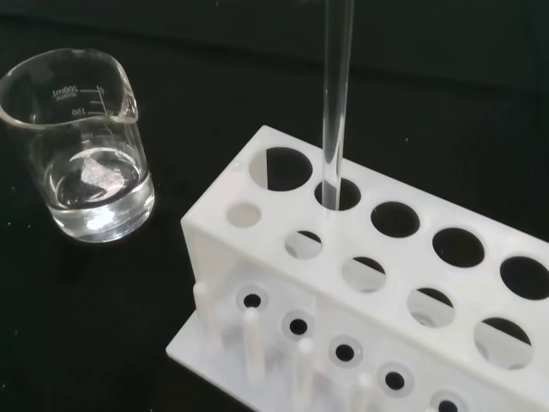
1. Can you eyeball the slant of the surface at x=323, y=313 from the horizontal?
86 deg.
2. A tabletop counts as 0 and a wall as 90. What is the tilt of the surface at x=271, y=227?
1 deg.
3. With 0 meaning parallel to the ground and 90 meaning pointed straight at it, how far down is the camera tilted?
51 deg.
